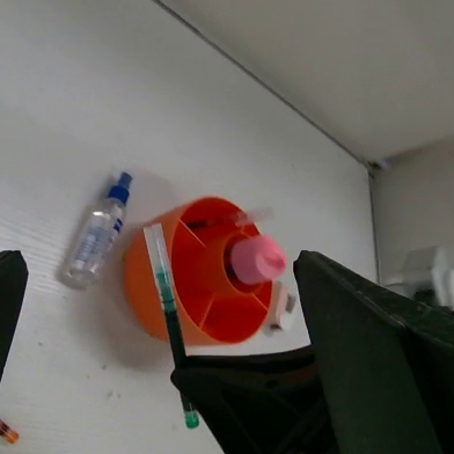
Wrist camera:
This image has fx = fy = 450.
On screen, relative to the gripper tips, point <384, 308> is lower.
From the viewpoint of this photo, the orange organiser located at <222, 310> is 49.5cm away.
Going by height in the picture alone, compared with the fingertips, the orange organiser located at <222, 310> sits lower.
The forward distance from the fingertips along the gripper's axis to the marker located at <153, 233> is 9.2cm.
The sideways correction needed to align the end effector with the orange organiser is 5.5cm right.
